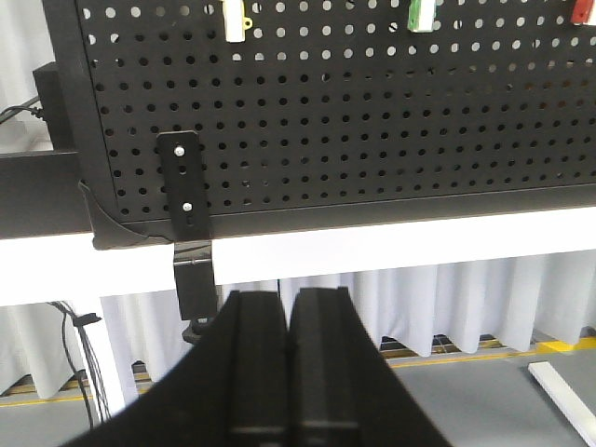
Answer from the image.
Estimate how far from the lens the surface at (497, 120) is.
It's 0.366 m away.
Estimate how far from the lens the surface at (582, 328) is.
It's 1.458 m away.
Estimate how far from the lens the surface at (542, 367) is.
It's 1.335 m away.
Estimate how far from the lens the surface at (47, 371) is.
It's 1.262 m away.
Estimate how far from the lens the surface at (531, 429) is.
It's 1.176 m away.
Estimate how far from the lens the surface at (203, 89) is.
It's 0.330 m away.
